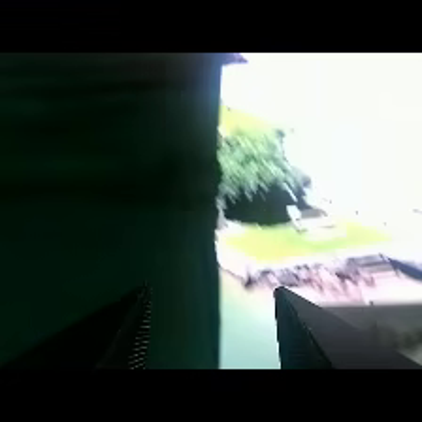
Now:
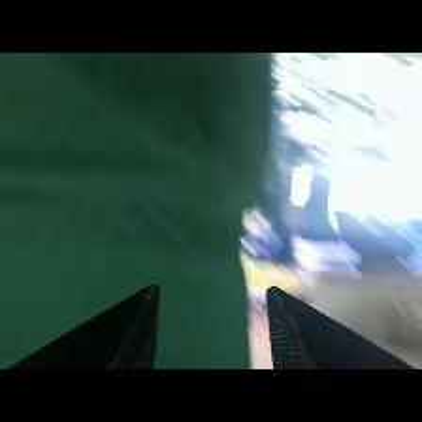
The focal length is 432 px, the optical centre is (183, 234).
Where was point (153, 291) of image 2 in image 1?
on the gripper
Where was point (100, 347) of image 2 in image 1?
on the gripper
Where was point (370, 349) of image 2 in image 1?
on the gripper
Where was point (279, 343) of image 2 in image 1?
on the gripper
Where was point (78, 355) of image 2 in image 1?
on the gripper
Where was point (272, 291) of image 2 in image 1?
on the gripper
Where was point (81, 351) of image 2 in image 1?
on the gripper
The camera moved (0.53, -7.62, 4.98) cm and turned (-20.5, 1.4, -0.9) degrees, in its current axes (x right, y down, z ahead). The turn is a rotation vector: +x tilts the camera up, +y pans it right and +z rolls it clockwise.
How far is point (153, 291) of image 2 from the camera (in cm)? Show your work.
Same point in image 1: it moves with the camera, so can't triangulate
Estimated depth ≈ 15.6 cm
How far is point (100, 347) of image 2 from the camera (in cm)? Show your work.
Same point in image 1: it moves with the camera, so can't triangulate
Estimated depth ≈ 10.9 cm
